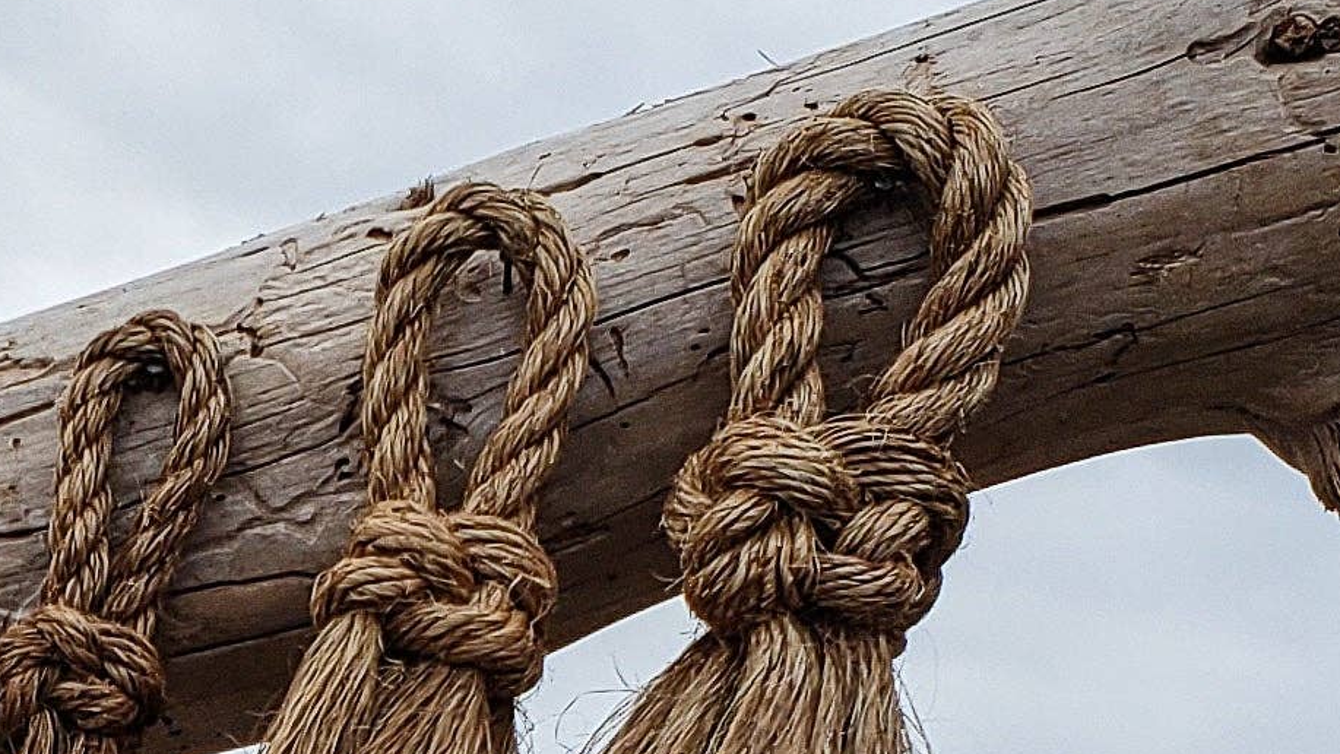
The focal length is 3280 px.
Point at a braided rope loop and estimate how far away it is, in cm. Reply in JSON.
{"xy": [873, 458], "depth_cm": 69.7}
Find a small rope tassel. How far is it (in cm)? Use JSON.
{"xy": [795, 646], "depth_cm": 69.2}
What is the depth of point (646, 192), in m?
0.776
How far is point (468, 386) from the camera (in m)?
0.761
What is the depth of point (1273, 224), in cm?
74.4
